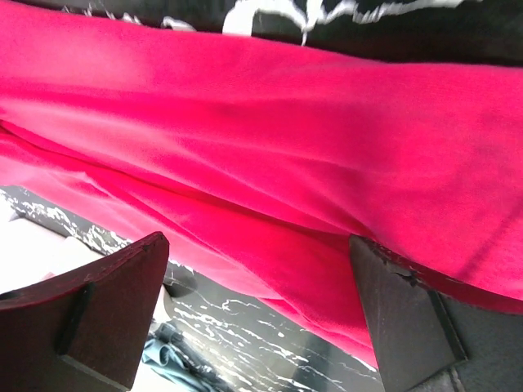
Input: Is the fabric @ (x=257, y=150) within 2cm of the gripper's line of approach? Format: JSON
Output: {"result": false}
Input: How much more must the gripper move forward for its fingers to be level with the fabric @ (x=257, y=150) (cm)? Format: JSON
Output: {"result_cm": 2.2}
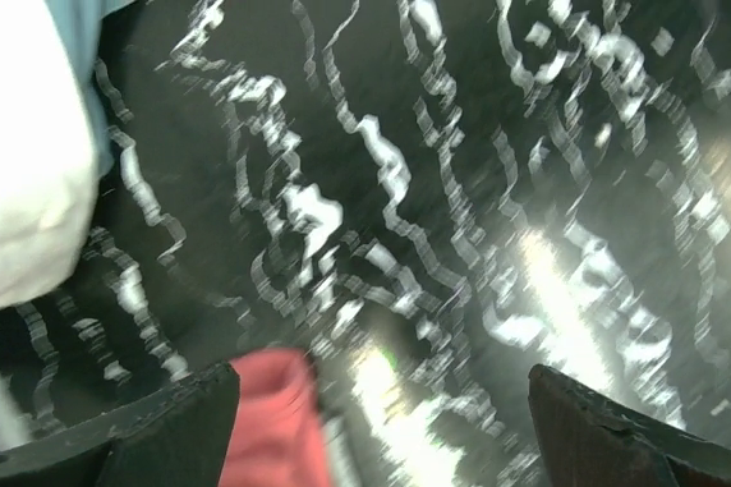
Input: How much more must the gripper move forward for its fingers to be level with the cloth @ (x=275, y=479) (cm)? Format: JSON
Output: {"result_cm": 2.0}
